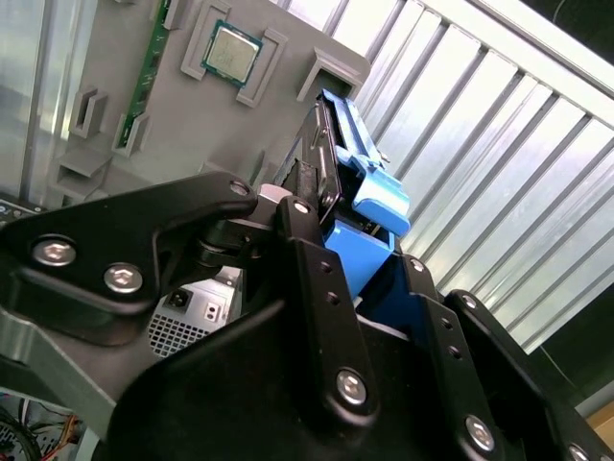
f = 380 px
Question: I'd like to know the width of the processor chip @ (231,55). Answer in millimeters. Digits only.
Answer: 36

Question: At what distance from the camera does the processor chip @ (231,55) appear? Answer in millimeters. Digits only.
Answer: 289

